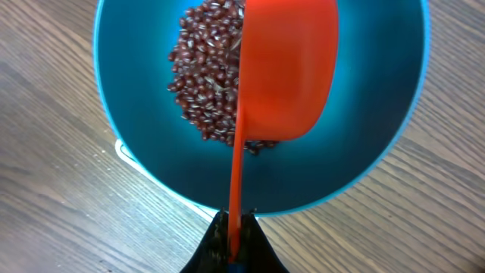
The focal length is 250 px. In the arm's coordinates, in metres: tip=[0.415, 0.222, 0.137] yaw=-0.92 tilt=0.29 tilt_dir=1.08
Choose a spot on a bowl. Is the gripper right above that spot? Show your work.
Bowl: at (298, 174)
Going straight down, the gripper lands at: (254, 167)
Gap right in the picture ≈ 0.029 m
Gap up in the picture ≈ 0.000 m
Picture right, in the arm's axes = (cos(yaw), sin(yaw)) = (cos(-0.92), sin(-0.92)) = (0.606, -0.796)
Picture up, in the arm's axes = (-sin(yaw), cos(yaw)) = (0.796, 0.606)
Move = gap right · picture right + gap up · picture up = 0.029 · (0.606, -0.796) + 0.000 · (0.796, 0.606) = (0.018, -0.023) m
New position = tip + move = (0.415, 0.222) + (0.018, -0.023) = (0.433, 0.199) m
Distance to move = √(0.018² + (-0.023)²) = 0.029 m
Lined up (within 0.02 m)? 0.029 ≥ 0.02, so no
